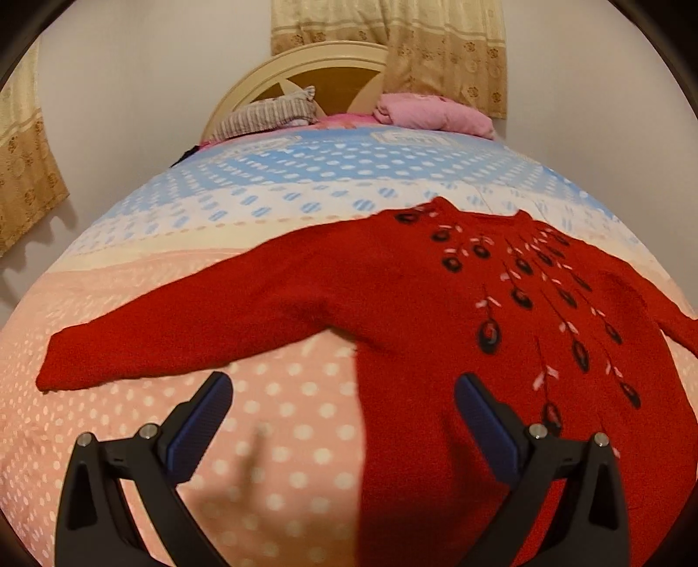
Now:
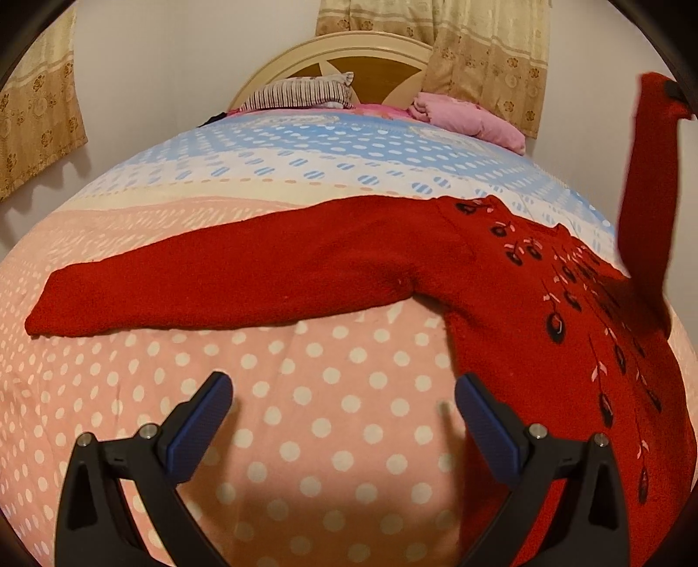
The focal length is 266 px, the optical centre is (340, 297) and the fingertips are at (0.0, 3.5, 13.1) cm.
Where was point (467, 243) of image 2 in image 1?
[398, 259]
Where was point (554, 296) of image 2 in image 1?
[494, 300]
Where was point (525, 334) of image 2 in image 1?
[445, 351]
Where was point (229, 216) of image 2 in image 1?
[185, 269]
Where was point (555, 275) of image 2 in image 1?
[503, 272]
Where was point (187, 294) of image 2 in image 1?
[152, 346]
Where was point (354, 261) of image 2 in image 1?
[279, 301]
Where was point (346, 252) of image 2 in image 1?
[275, 292]
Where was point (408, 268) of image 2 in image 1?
[323, 303]
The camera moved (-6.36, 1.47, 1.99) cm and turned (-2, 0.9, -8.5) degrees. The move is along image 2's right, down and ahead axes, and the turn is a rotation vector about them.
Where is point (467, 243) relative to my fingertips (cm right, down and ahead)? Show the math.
In image 1: (398, 259)
Lens distortion: too large to triangulate
Depth ≈ 22.9 cm
Right of the camera ≈ 12.1 cm
Down from the camera ≈ -5.2 cm
From the fingertips = (right, down, depth) − fingertips = (12.1, -5.2, 22.9) − (0.0, 3.5, 13.1) = (12.1, -8.7, 9.8) cm
If I closed now, would that point be between the fingertips? no
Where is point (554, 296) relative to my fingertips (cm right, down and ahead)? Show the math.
In image 1: (494, 300)
Lens distortion: too large to triangulate
Depth ≈ 18.0 cm
Right of the camera ≈ 19.0 cm
Down from the camera ≈ -0.1 cm
From the fingertips = (right, down, depth) − fingertips = (19.0, -0.1, 18.0) − (0.0, 3.5, 13.1) = (19.0, -3.6, 4.9) cm
If I closed now, would that point be between the fingertips? no
